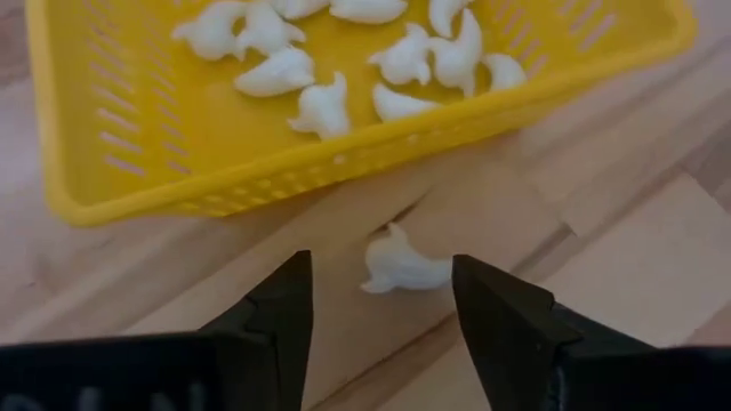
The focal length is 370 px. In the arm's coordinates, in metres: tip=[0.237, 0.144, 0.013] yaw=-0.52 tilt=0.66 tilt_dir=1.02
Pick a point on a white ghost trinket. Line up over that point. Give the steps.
White ghost trinket: at (402, 263)
Spot straight below the gripper: (396, 280)
Error right in the picture ≈ 0.002 m
Error up in the picture ≈ 0.006 m
Picture right, in the arm's axes = (cos(yaw), sin(yaw)) = (cos(-0.52), sin(-0.52)) = (0.868, -0.497)
Picture up, in the arm's axes = (-sin(yaw), cos(yaw)) = (0.497, 0.868)
Move = error right × picture right + error up × picture up = 0.002 × (0.868, -0.497) + 0.006 × (0.497, 0.868) = (0.005, 0.004) m
Target = tip + move = (0.237, 0.144) + (0.005, 0.004) = (0.242, 0.148) m
Length of the move = √(0.005² + 0.004²) = 0.006 m
Lined up to begin with (within 0.02 m)? 0.006 < 0.02, so yes
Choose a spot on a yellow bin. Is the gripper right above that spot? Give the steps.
Yellow bin: at (230, 184)
Spot straight below the gripper: (396, 280)
Error right in the picture ≈ -0.040 m
Error up in the picture ≈ 0.014 m
Picture right, in the arm's axes = (cos(yaw), sin(yaw)) = (cos(-0.52), sin(-0.52)) = (0.868, -0.497)
Picture up, in the arm's axes = (-sin(yaw), cos(yaw)) = (0.497, 0.868)
Move = error right × picture right + error up × picture up = -0.040 × (0.868, -0.497) + 0.014 × (0.497, 0.868) = (-0.028, 0.032) m
Target = tip + move = (0.237, 0.144) + (-0.028, 0.032) = (0.209, 0.176) m
Length of the move = √((-0.028)² + 0.032²) = 0.043 m
Lined up (within 0.02 m)? 0.043 ≥ 0.02, so no
